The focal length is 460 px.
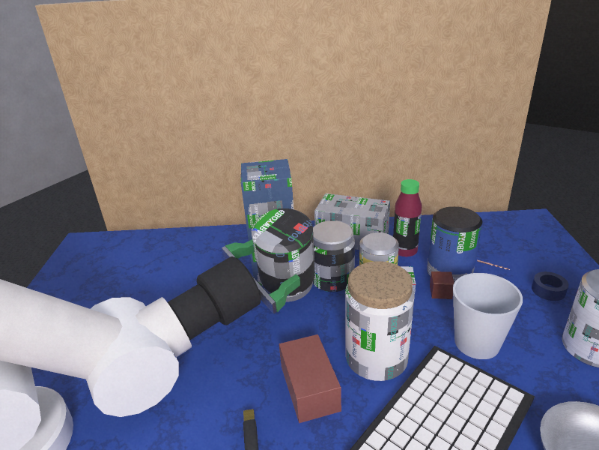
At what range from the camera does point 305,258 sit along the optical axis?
61.9 centimetres

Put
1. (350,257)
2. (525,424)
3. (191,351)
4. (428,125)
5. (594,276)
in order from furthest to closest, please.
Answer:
(428,125), (350,257), (191,351), (594,276), (525,424)

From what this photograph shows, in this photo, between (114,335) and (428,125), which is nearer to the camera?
(114,335)

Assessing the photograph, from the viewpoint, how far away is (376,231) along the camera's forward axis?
2.674ft

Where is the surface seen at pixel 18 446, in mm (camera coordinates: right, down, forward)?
(-294, 232, 485)

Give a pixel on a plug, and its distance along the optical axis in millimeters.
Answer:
[250, 430], 530 millimeters

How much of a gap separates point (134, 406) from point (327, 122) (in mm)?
703

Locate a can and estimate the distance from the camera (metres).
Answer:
[454, 241], 0.703 metres

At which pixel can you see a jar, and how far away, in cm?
(378,319), 53.7 cm

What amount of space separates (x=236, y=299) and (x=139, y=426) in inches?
7.45

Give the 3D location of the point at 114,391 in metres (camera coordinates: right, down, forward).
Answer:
(-0.205, 0.185, 0.513)

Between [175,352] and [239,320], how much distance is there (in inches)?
6.16

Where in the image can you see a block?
(310, 378)

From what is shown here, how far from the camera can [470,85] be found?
0.986m

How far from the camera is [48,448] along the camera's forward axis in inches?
20.00

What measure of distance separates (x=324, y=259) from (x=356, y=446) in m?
0.281

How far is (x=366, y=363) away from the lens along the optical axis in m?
0.581

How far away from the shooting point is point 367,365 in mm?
582

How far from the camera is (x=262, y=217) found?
2.068 ft

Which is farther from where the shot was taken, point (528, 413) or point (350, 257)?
point (350, 257)

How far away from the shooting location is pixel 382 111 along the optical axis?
1.014m
